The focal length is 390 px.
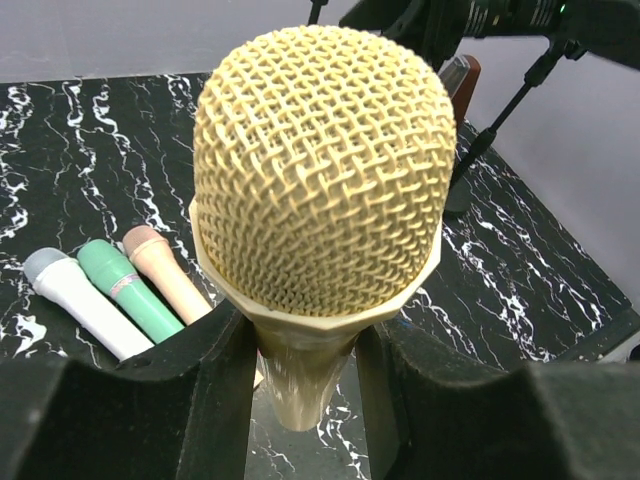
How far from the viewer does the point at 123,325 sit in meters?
0.410

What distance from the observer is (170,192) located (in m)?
0.556

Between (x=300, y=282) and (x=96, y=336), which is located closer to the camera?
(x=300, y=282)

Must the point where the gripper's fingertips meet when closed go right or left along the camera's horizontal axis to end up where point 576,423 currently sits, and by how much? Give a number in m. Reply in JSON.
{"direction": "right", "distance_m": 0.023}

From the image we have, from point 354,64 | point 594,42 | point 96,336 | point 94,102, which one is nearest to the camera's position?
point 354,64

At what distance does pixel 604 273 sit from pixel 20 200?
0.941 m

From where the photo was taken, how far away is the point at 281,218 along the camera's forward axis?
0.191 ft

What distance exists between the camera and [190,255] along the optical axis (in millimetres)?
509

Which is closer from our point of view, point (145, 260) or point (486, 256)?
point (145, 260)

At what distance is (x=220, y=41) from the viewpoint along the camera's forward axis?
0.697 m

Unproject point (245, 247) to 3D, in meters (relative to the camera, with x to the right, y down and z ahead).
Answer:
(-0.011, 0.001, 0.064)

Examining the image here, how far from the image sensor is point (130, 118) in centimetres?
61.3

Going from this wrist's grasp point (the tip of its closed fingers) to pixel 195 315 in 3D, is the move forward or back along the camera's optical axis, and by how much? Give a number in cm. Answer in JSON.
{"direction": "forward", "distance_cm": 28.9}

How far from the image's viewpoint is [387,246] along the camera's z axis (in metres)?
0.064

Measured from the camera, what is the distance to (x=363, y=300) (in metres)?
0.073

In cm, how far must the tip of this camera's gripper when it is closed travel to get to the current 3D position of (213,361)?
7.6

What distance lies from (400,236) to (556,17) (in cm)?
39.6

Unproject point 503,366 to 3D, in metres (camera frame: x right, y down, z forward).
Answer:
(0.017, 0.011, 0.034)

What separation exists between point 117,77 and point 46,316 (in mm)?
432

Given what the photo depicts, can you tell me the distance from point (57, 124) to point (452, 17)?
1.798 ft

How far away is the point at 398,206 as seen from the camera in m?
0.061

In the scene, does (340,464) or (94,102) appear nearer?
(340,464)

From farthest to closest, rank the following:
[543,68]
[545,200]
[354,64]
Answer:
[545,200], [543,68], [354,64]

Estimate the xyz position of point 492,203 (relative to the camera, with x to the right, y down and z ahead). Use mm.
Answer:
(340, -75, 737)

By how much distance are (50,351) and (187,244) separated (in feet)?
0.630

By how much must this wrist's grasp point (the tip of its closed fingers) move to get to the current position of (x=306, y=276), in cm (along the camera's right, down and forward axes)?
(0.1, -1.3, -8.4)

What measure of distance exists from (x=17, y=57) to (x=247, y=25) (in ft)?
1.186
